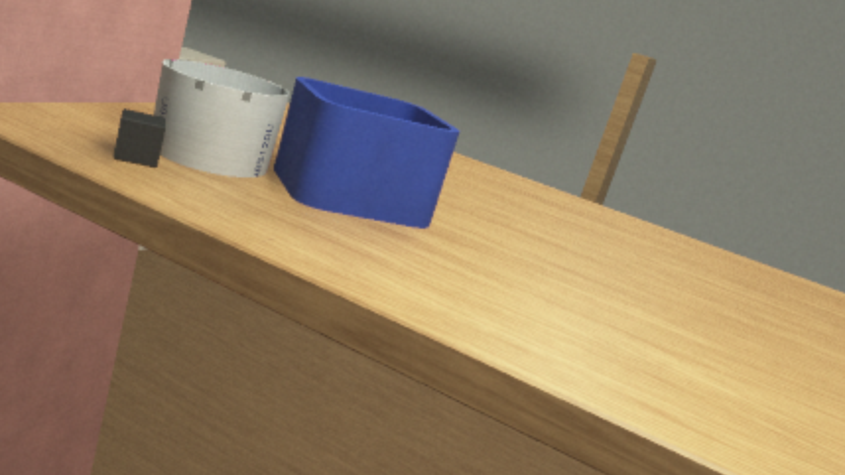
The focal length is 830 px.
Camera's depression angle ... 15°
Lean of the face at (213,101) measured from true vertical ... 2°
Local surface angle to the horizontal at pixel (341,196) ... 90°
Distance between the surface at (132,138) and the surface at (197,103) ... 57 millimetres
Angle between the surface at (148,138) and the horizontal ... 90°
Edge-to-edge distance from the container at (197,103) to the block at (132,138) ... 6 millimetres
